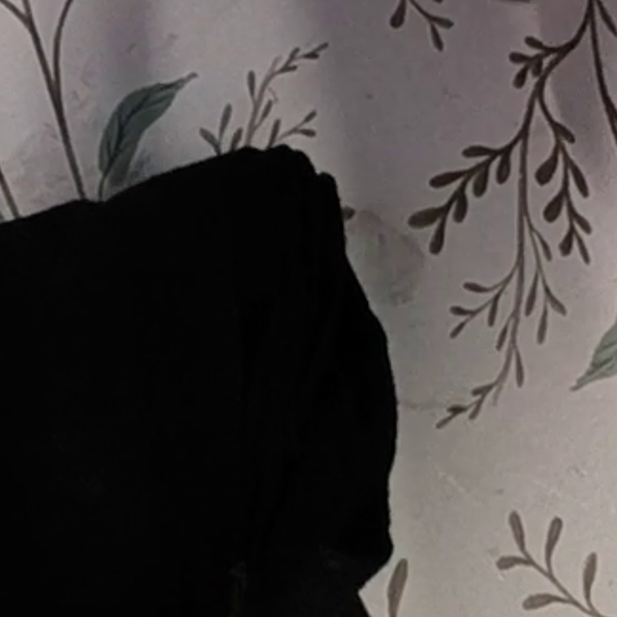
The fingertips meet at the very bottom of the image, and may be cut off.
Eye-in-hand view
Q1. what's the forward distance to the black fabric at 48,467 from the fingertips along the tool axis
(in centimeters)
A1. 1.5 cm

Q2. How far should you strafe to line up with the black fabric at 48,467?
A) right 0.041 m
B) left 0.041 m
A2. B

